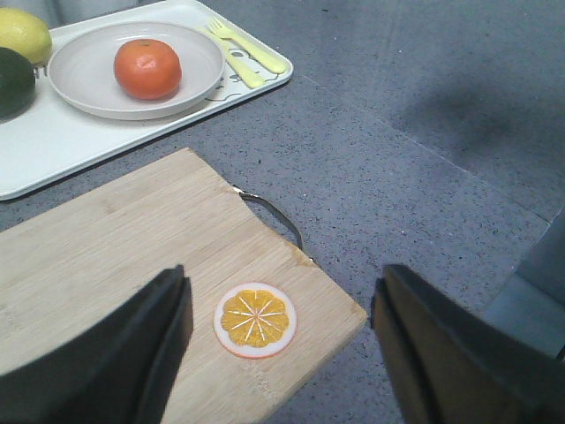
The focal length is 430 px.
Q: What distance is the orange slice disc at (255, 319) from the camera at, in mm?
A: 308
Q: What distance is the wooden cutting board at (116, 257) from the camera at, in mm?
A: 341
Q: What distance is the surface at (372, 215) from the camera at, in mm?
A: 408
